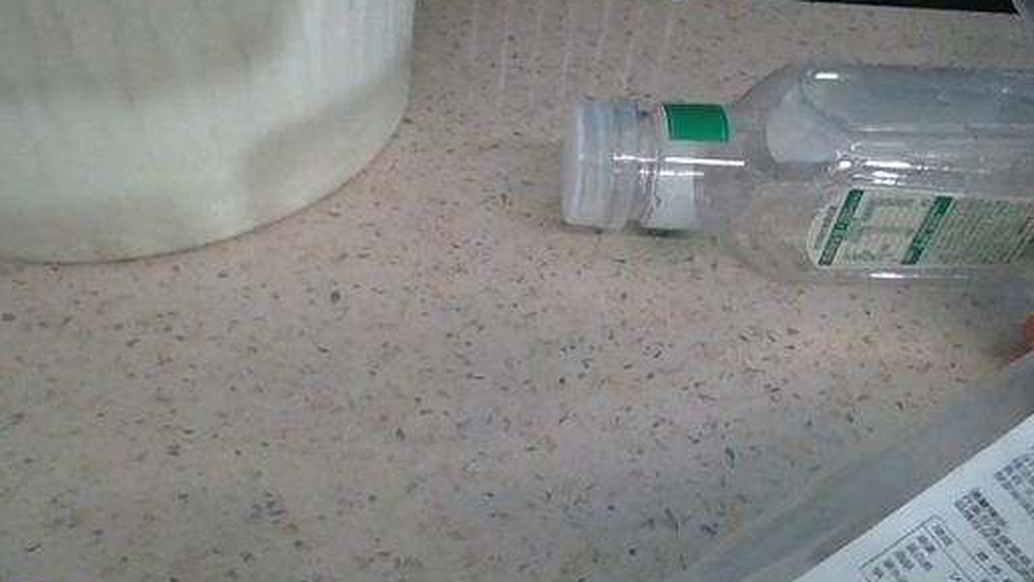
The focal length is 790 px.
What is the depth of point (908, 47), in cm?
38.2
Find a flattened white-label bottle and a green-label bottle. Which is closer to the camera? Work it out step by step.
Flattened white-label bottle: pixel (978, 530), depth ≈ 13.9 cm
Green-label bottle: pixel (845, 174), depth ≈ 23.1 cm
Compare the depths: 13.9 < 23.1
Answer: flattened white-label bottle
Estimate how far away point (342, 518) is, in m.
0.194
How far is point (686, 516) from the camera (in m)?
0.198
